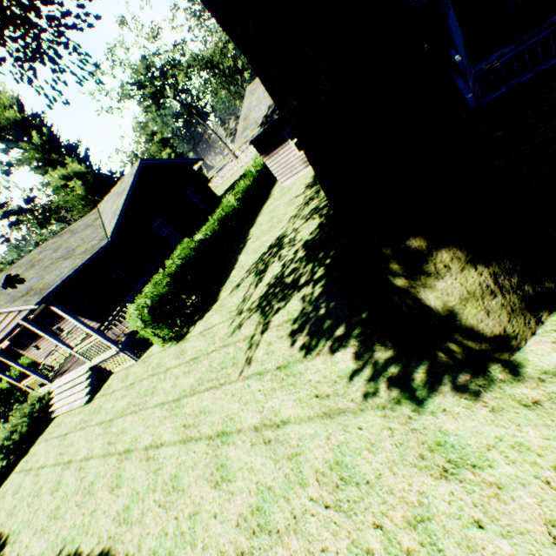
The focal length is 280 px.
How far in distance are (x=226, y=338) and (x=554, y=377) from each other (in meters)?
7.53

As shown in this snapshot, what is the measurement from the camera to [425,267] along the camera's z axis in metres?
3.13

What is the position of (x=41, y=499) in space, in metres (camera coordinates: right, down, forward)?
(-7.95, 7.42, 9.35)

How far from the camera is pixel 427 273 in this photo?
317 centimetres

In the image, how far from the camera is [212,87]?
7058cm

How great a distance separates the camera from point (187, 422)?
7142 millimetres

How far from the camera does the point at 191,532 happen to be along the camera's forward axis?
486cm

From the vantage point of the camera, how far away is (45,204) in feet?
177

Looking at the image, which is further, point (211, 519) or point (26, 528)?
point (26, 528)

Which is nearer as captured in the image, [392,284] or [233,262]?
[392,284]

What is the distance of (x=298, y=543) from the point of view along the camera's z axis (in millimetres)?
3723

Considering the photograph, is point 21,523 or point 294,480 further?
point 21,523

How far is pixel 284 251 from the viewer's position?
1082cm

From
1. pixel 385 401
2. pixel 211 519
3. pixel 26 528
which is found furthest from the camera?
pixel 26 528

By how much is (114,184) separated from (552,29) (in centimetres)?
3341

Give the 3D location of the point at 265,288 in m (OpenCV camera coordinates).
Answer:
(-0.42, 0.36, 9.62)

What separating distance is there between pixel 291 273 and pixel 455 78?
10868 mm

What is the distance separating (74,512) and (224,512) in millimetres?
5924

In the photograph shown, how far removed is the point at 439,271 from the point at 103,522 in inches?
351

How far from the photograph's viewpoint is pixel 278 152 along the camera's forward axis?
659 inches

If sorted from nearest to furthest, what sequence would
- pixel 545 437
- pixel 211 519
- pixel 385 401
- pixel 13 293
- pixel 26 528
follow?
pixel 545 437 → pixel 385 401 → pixel 211 519 → pixel 26 528 → pixel 13 293

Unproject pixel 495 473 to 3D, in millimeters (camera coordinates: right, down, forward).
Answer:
(2346, 2112, 3011)

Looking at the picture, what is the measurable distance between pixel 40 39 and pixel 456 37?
11.8 m
